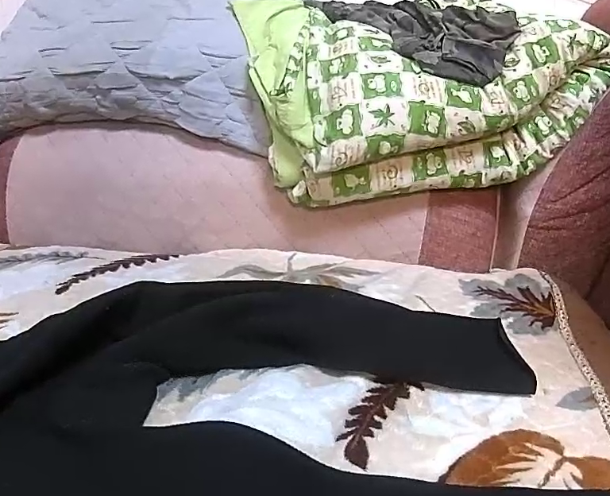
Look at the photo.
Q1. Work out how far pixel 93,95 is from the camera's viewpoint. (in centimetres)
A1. 63.6

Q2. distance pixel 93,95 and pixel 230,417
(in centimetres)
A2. 54.8

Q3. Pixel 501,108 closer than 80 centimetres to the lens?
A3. Yes.

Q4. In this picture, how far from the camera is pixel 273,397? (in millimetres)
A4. 305

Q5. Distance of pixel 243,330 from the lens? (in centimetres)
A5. 36.5

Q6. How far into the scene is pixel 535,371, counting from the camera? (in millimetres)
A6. 382

